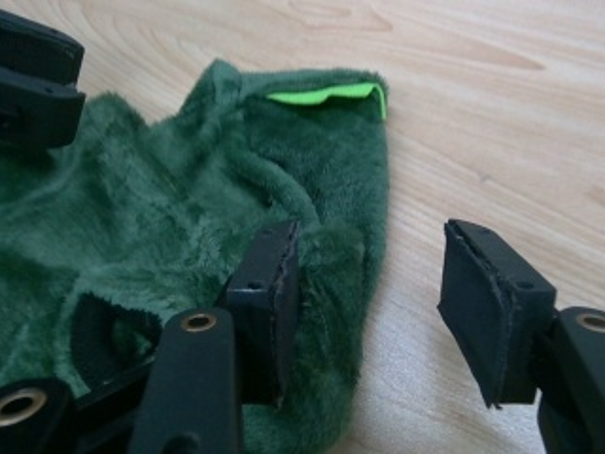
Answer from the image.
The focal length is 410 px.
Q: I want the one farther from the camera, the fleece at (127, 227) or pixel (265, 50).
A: pixel (265, 50)
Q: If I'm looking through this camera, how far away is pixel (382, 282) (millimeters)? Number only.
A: 133
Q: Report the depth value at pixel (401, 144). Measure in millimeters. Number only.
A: 159
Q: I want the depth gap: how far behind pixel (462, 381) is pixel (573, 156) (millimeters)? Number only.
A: 26
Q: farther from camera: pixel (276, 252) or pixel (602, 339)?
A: pixel (276, 252)
